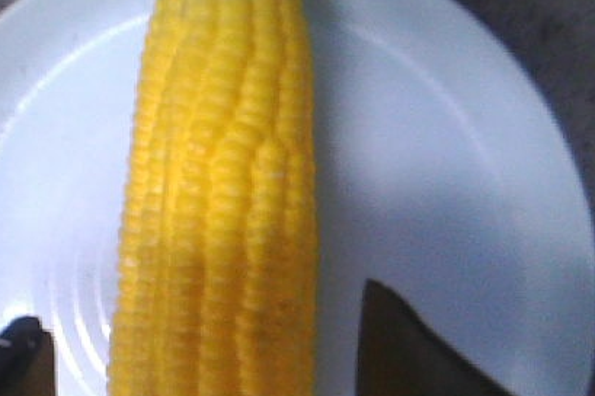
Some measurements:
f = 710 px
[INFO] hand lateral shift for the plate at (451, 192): 0.062 meters to the right.
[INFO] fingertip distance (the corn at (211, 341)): 0.033 meters.
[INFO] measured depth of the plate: 0.185 meters.
